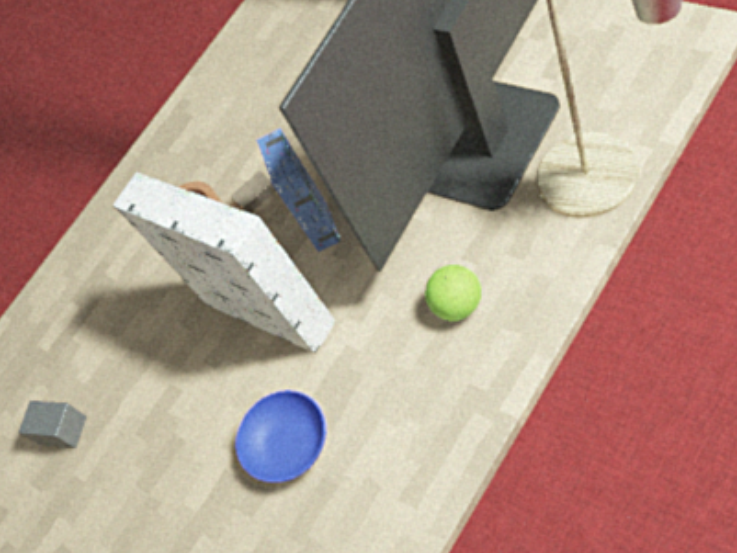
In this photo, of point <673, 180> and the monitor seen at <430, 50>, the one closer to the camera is the monitor seen at <430, 50>.
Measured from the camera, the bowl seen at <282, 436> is 1.32 m away.
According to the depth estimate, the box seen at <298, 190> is 1.34 m from the camera.
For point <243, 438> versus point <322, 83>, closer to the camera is point <322, 83>.
